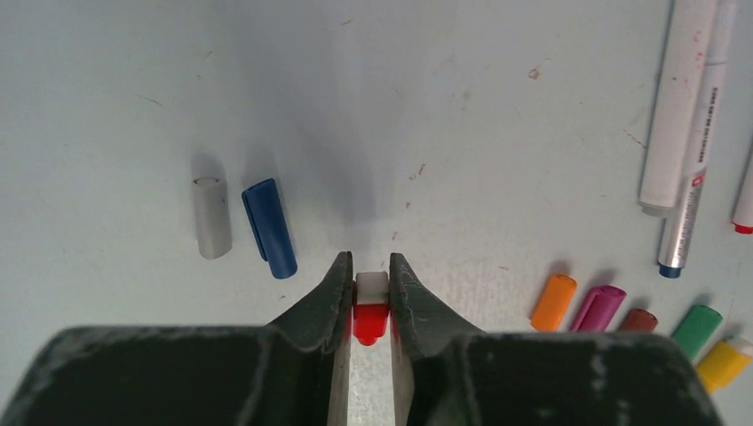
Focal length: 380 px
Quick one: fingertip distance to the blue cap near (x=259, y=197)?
Around 4.9 centimetres
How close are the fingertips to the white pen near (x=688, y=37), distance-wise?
Around 14.5 centimetres
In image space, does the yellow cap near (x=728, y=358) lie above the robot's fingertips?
No
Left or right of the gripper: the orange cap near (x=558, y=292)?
Right
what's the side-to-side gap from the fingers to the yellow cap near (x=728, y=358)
20.2 centimetres right
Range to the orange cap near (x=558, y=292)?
Around 18.3 centimetres
